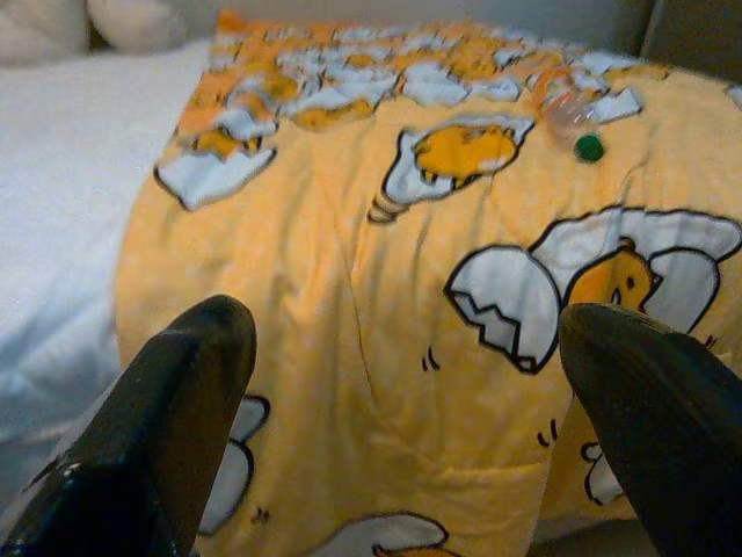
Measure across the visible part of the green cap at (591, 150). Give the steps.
Real size ≈ 3.2 cm
Endpoints: (579, 138), (598, 158)
Size in the image = √((598 − 579)² + (158 − 138)²) = 28 px
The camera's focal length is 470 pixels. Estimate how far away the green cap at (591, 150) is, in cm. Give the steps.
Depth = focal length × real size / size in the image = 470 × 3.2 / 28 = 53.7 cm
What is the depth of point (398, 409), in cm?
41.1
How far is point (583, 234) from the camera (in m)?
0.427
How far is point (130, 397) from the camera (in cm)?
6.4
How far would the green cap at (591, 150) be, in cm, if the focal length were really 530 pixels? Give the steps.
Depth = focal length × real size / size in the image = 530 × 3.2 / 28 = 60.6 cm
